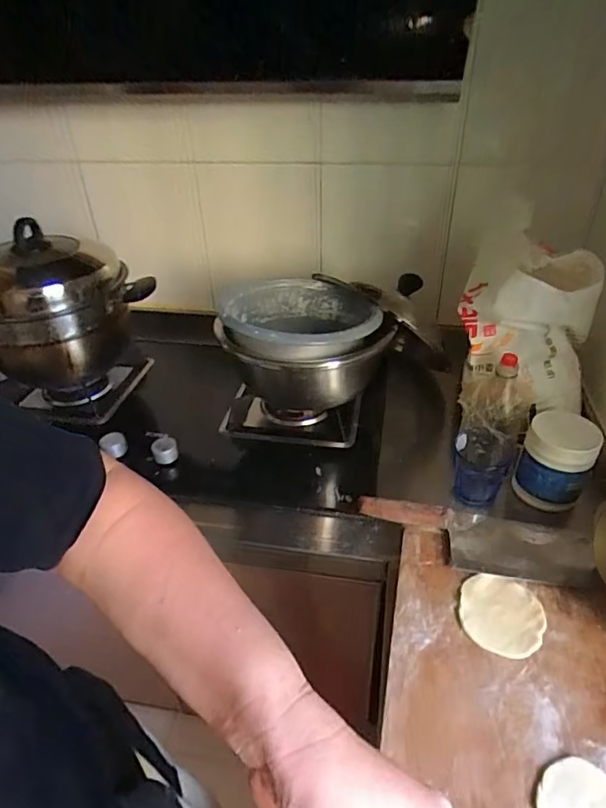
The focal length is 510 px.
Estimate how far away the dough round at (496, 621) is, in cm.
55.7
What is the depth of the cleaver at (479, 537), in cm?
63.2
